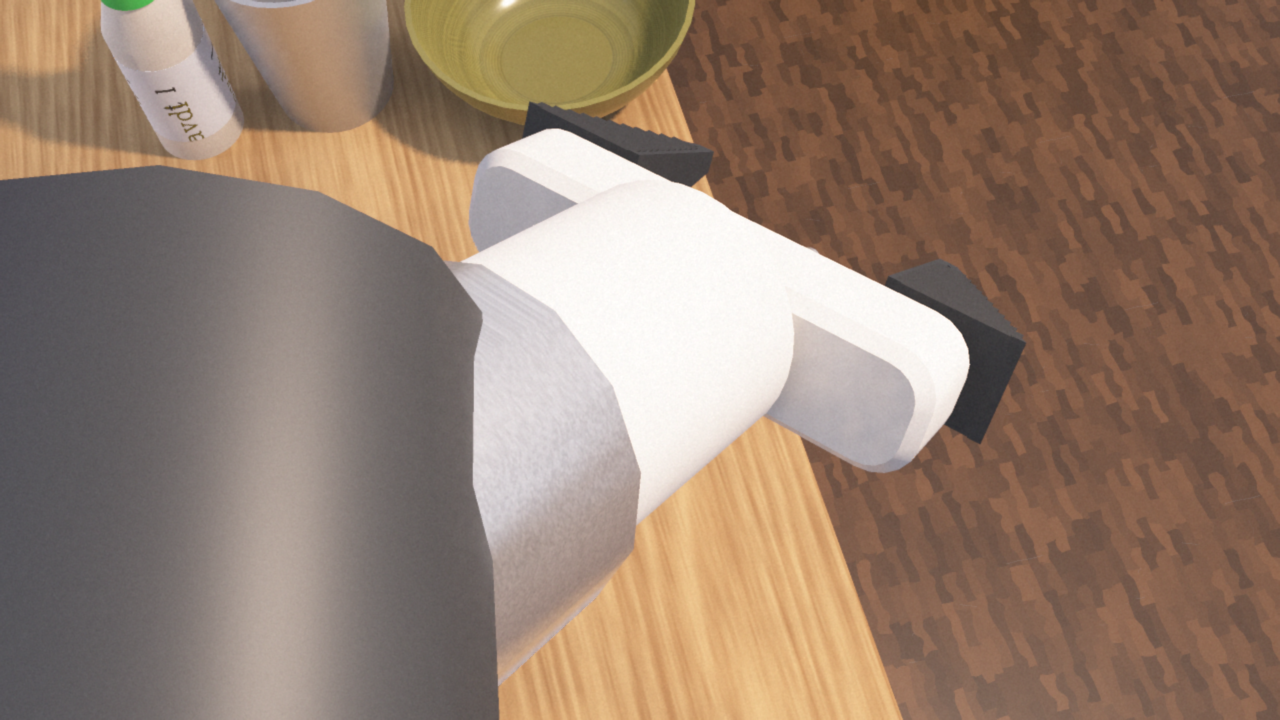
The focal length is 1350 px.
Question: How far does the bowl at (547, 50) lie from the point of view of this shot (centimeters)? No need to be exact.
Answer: 70 cm.

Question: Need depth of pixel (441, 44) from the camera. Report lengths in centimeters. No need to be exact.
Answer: 67 cm.

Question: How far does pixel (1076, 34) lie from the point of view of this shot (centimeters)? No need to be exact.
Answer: 147 cm.

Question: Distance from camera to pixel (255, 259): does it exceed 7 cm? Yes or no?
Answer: Yes.

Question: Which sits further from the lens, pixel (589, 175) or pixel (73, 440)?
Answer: Pixel (589, 175).

